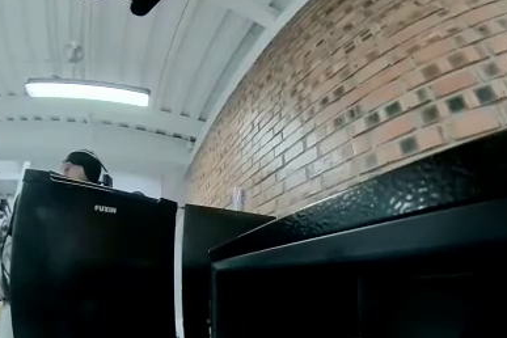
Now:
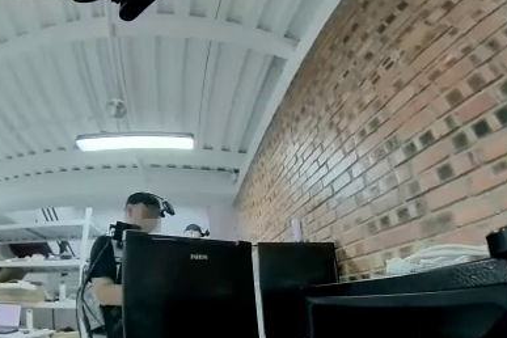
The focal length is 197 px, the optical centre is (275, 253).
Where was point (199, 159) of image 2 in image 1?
[155, 121]
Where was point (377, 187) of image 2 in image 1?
[331, 159]
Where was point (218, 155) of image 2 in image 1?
[175, 119]
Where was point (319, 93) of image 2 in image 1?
[288, 61]
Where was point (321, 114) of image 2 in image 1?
[286, 81]
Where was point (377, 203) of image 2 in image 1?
[328, 176]
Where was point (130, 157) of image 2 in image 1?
[81, 110]
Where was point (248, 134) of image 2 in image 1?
[210, 101]
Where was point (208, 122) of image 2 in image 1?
[171, 81]
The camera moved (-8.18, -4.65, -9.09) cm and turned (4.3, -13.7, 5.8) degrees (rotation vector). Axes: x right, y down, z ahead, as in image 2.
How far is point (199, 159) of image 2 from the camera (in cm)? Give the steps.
Match in image 1: (155, 121)
Lens distortion: too large to triangulate
Estimated depth ≈ 255.9 cm
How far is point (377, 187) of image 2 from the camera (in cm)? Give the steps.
Match in image 1: (331, 159)
Lens distortion: too large to triangulate
Estimated depth ≈ 63.4 cm
